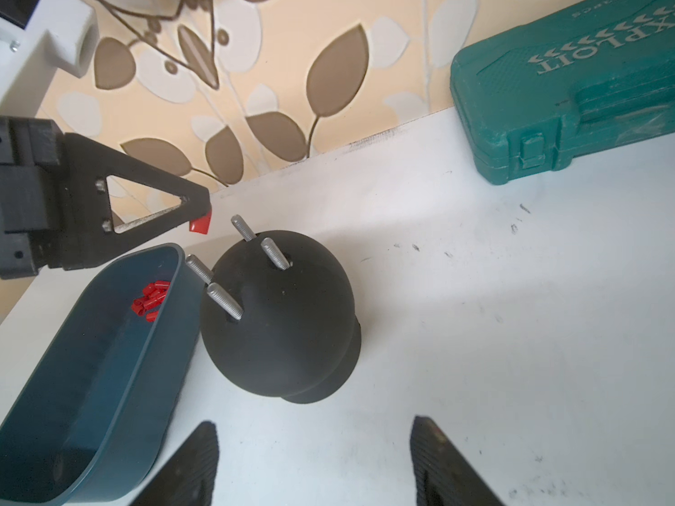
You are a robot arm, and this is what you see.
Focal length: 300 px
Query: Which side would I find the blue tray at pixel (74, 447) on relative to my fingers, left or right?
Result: Left
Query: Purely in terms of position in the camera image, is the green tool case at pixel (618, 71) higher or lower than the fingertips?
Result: Higher
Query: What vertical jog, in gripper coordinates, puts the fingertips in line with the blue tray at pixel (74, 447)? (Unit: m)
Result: Down 0.227 m
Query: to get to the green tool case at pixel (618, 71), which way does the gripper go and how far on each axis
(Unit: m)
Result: Right 0.252 m, up 0.110 m, forward 0.231 m
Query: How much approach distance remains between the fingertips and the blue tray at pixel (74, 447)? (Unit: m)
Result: 0.150 m
